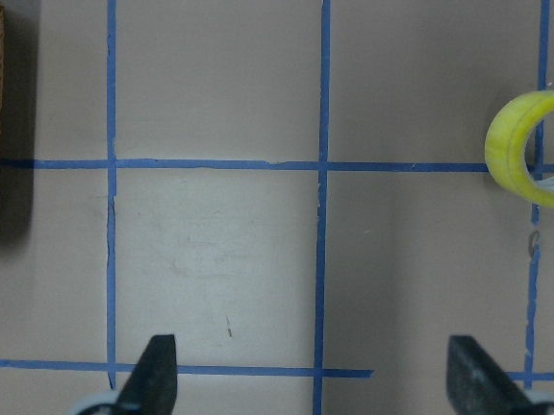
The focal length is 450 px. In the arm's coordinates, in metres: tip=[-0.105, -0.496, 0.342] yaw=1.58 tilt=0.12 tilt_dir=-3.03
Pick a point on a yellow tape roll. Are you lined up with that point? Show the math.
Yellow tape roll: at (512, 127)
Where the gripper would land: (291, 237)
Error right in the image ≈ 0.224 m
Error up in the image ≈ 0.114 m
Image right, in the arm's axes = (cos(yaw), sin(yaw)) = (cos(1.58), sin(1.58)) = (-0.009, 1.000)
Image up, in the arm's axes = (-sin(yaw), cos(yaw)) = (-1.000, -0.009)
Move = error right × image right + error up × image up = 0.224 × (-0.009, 1.000) + 0.114 × (-1.000, -0.009) = (-0.116, 0.223) m
Target = tip + move = (-0.105, -0.496) + (-0.116, 0.223) = (-0.221, -0.273) m
Distance to move = √((-0.116)² + 0.223²) = 0.251 m
Lined up (within 0.02 m)? 0.251 ≥ 0.02, so no
